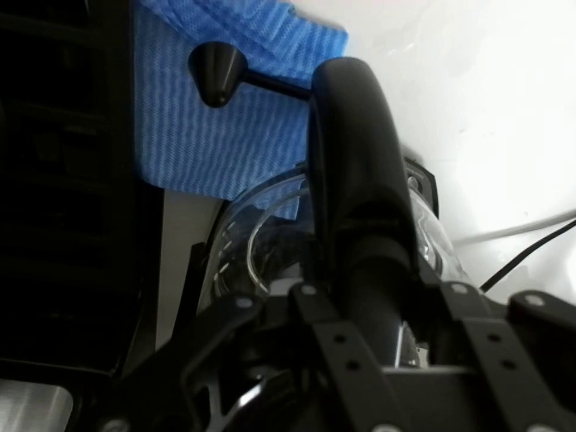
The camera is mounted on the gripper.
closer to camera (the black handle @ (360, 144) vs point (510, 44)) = the black handle @ (360, 144)
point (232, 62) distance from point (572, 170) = 26cm
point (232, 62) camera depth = 26cm
